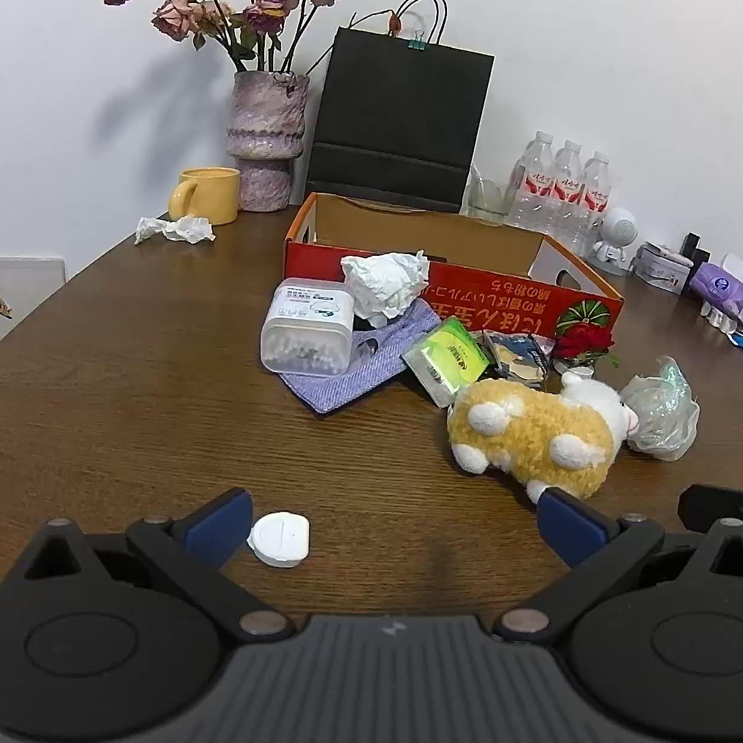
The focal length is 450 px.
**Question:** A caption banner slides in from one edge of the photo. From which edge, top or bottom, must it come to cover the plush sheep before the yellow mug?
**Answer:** Bottom

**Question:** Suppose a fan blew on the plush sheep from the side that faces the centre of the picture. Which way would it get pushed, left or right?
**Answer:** Right

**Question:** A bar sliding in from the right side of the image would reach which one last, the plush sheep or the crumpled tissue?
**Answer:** The crumpled tissue

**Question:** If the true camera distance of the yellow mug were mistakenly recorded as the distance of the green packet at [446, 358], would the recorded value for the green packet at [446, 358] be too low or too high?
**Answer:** Too high

